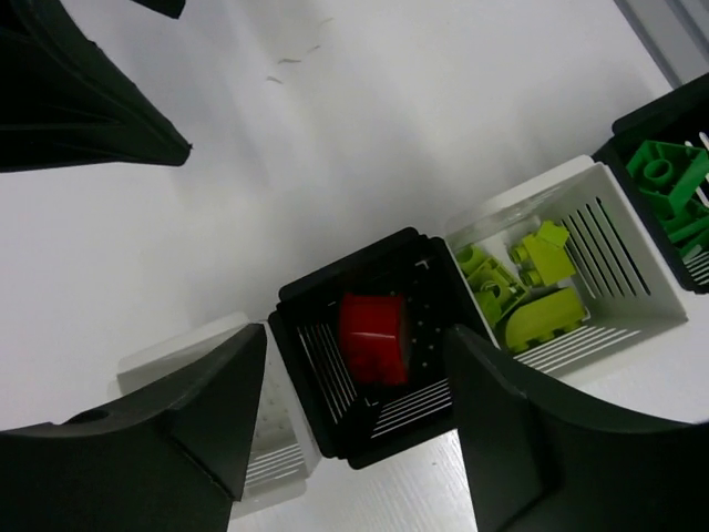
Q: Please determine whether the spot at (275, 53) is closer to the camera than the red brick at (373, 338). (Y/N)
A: N
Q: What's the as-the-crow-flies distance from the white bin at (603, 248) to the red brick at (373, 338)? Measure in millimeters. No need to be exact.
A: I'd say 123 millimeters.
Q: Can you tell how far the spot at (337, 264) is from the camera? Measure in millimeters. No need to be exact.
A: That's 195 millimeters.
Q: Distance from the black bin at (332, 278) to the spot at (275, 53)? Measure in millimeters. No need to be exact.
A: It comes to 214 millimeters.
